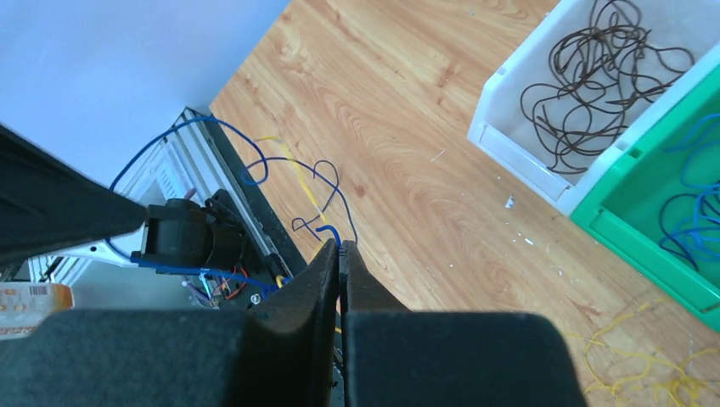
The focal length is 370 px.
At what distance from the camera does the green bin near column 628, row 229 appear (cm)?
27.4 cm

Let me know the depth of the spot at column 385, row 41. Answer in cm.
48.2 cm

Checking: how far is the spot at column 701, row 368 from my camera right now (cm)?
27.3 cm

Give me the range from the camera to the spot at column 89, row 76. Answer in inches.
21.8 in

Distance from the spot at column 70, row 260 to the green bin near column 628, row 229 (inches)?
38.1 in

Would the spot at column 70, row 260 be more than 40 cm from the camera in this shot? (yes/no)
Yes

